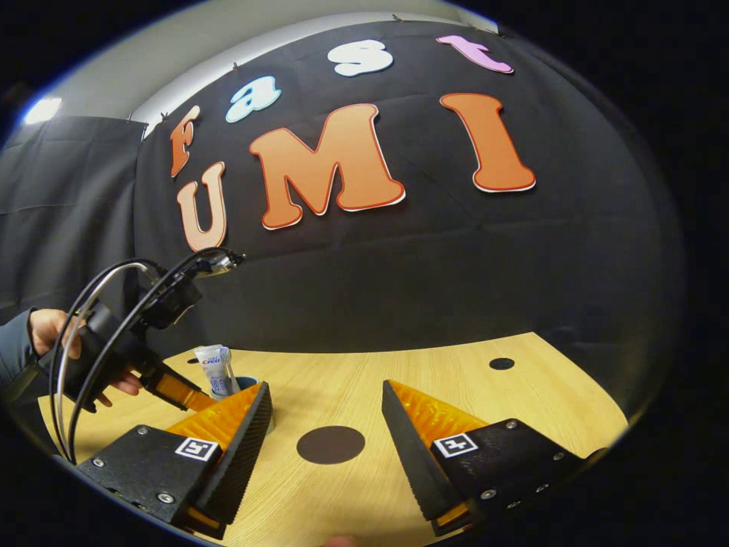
If I drew a straight line from the surface at (342, 374) to the surface at (419, 413), how long would it be in centimetres? Answer: About 41.7 cm.
Depth to the surface at (480, 233), please. Measure in centimetres. Answer: About 47.3 cm.
Checking: how far is the surface at (480, 233) from the surface at (155, 144) in centimetres? Answer: About 144.7 cm.
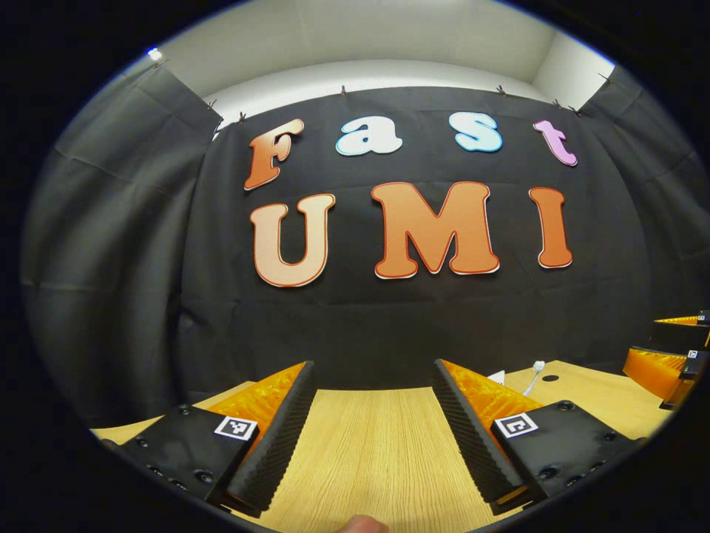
If I drew a straight line from the surface at (200, 271) to the surface at (331, 265), how long would it be in centimetres? Answer: About 55.2 cm.
Depth to the surface at (200, 271), please. Measure in centimetres. Answer: About 82.2 cm.
Checking: how far is the surface at (394, 142) from the surface at (492, 305) in centimetres? Answer: About 78.0 cm.
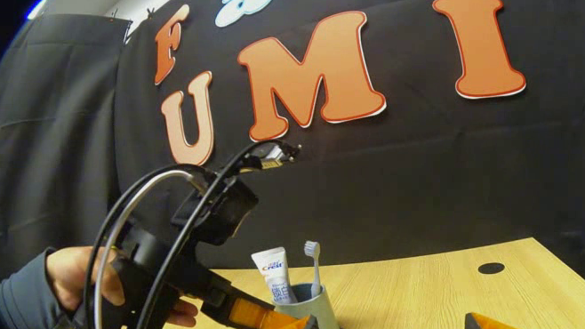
If I drew a straight line from the surface at (514, 208) to the surface at (572, 210), how long would it be in centimetres? Answer: About 15.3 cm.
Depth to the surface at (528, 29), please. Measure in centimetres. Answer: About 41.2 cm.
Checking: how far is the surface at (446, 101) from the surface at (516, 205) in centimetres? Answer: About 30.9 cm.
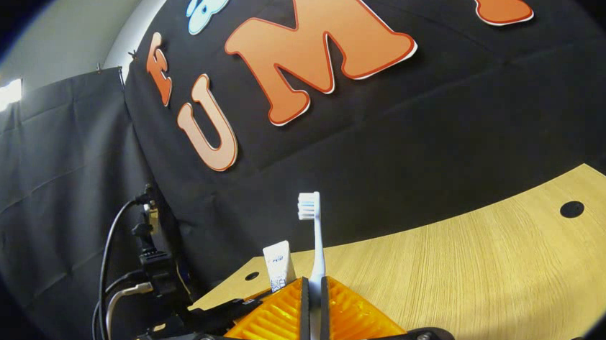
If I drew a straight line from the surface at (217, 40) to the surface at (235, 244), how long would it be in centimetres? Answer: About 85.4 cm.
Depth to the surface at (217, 40), please. Measure in centimetres. Answer: About 53.5 cm.
Checking: how far is the surface at (396, 170) from the surface at (496, 268) in centimetres? Answer: About 29.4 cm.
